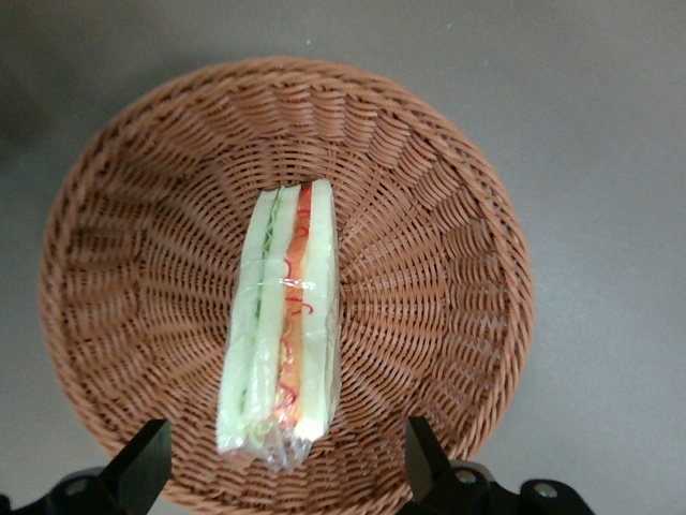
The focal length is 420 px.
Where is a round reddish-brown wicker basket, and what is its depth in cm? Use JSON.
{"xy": [429, 214], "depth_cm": 27.7}
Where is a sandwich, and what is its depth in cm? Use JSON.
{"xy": [285, 323], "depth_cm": 21.1}
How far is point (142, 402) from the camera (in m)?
0.27
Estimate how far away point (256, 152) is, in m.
0.27
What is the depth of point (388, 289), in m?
0.29
